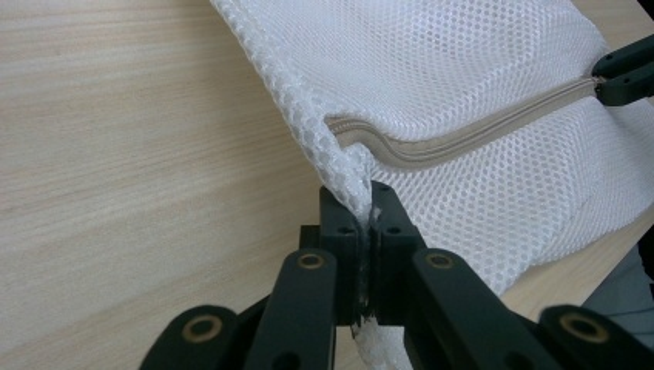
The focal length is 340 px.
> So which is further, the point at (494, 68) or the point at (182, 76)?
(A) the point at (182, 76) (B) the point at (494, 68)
B
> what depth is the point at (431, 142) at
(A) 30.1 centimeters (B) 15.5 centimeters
B
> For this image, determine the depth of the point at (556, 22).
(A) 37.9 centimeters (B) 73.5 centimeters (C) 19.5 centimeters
C
